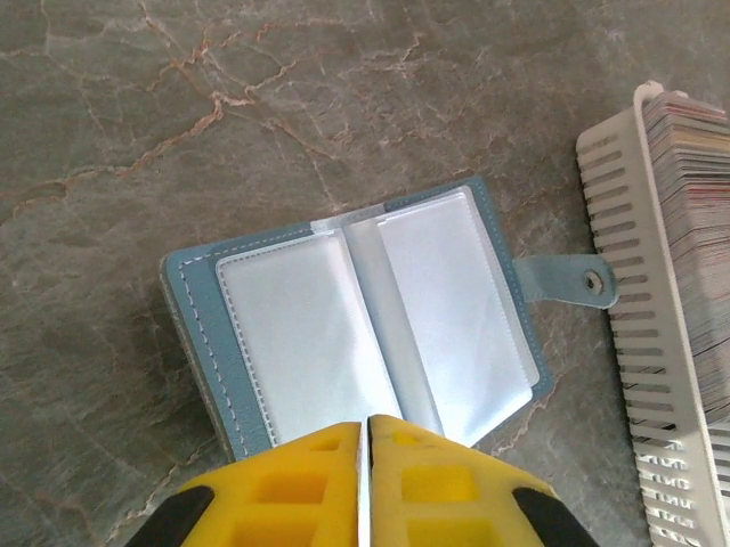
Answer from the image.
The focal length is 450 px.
Input: Estimate the camera's range to the teal card holder located at (342, 331). Report lengths in millimetres.
Output: 142
Input: distance from camera to pixel (491, 21), in millimetres?
Output: 238
Input: Along the viewing direction, how far away is pixel (413, 486), in millimetres?
Output: 71
Input: Out of pixel (99, 114) and pixel (486, 111), which one is the farther away?
Output: pixel (486, 111)
Input: How far does the camera sit from pixel (667, 18), in millimetres?
Output: 385
Input: More than 190 millimeters between the camera and pixel (614, 255)? Write 1 for yes and 0 for no.
Output: 1
